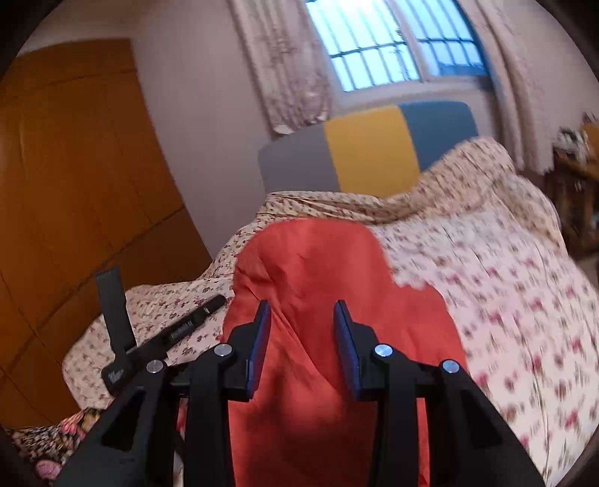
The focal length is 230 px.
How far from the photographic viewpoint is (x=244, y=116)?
50.61 inches

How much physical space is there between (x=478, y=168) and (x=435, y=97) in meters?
0.552

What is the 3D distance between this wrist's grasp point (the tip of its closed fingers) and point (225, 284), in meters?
0.585

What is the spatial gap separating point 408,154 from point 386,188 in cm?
20.2

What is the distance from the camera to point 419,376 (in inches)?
2.51

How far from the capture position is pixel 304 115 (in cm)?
108.5

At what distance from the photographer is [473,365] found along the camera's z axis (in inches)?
8.83

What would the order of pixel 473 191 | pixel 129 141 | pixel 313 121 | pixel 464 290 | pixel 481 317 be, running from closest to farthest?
1. pixel 481 317
2. pixel 464 290
3. pixel 473 191
4. pixel 313 121
5. pixel 129 141

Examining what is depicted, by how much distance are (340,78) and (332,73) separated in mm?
124

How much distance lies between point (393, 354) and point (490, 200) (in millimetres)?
1077

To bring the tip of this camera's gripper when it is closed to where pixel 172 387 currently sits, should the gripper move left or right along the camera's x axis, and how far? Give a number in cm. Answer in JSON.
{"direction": "left", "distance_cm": 4.7}

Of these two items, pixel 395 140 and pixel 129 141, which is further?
pixel 129 141

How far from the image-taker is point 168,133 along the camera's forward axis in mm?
1467

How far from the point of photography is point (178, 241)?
1.680m

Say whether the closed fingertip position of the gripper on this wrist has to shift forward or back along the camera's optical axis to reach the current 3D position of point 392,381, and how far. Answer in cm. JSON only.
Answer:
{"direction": "back", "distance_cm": 6.9}

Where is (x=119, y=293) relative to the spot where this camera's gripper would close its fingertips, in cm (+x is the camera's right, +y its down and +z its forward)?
(-17.1, 0.5, 3.4)

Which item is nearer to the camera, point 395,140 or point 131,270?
point 395,140

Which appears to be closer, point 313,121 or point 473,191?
point 473,191

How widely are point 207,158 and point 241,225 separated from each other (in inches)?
23.41

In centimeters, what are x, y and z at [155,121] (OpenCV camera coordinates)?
(-123.1, -108.4, 142.9)

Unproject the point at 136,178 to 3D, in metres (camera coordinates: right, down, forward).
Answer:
(-1.226, -0.533, 1.332)

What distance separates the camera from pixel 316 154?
3.405ft

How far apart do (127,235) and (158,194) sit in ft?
1.462

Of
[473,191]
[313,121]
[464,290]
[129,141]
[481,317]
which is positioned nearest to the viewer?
[481,317]

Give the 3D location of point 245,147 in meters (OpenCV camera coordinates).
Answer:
(-0.373, -0.688, 1.410)

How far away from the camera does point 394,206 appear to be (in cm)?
90.7

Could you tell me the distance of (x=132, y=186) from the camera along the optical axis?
4.265 ft
